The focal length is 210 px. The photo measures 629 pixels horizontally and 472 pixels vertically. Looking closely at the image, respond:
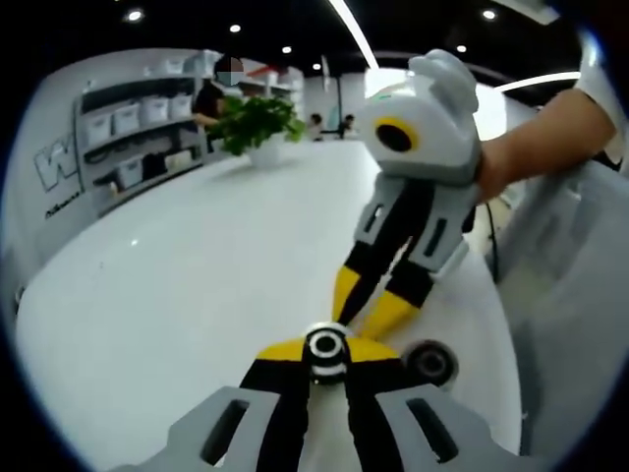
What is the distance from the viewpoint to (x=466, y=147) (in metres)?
0.09

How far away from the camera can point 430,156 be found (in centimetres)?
10.2

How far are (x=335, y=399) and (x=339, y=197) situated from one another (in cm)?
35.2

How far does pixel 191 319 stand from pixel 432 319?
214mm

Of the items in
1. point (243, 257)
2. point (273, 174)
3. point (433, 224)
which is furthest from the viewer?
point (273, 174)

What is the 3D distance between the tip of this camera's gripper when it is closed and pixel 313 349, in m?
0.01

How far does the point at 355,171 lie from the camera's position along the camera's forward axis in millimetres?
596

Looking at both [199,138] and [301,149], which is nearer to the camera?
[301,149]

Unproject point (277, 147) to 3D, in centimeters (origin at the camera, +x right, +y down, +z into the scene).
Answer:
(-16.2, -34.6, 70.8)

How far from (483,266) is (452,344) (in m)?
0.13

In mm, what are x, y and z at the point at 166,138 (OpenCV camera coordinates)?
(-1938, -1296, 1846)

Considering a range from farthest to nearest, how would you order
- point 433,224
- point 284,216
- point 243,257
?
1. point 284,216
2. point 243,257
3. point 433,224

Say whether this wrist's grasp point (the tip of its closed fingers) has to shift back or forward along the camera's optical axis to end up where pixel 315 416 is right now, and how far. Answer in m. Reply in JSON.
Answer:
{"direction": "back", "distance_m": 0.023}

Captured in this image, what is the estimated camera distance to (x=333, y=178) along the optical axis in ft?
1.75

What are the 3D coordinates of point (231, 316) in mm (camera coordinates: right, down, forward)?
(-79, 65, 164)

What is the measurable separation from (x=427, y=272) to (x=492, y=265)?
18.2 centimetres

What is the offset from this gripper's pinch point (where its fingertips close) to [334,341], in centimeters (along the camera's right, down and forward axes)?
(0.5, 0.5, 0.7)

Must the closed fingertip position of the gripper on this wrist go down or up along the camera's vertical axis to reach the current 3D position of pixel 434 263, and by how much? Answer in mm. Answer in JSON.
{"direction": "up", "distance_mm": 46}

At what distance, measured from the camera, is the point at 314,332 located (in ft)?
0.43

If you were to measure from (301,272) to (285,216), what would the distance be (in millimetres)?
147

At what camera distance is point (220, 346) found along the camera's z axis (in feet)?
0.45

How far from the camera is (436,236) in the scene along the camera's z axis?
0.373ft

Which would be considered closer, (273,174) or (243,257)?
(243,257)

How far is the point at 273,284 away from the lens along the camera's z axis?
199 millimetres

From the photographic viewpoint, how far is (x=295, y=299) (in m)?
0.18

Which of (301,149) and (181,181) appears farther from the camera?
(301,149)

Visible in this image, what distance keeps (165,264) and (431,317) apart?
1.056ft
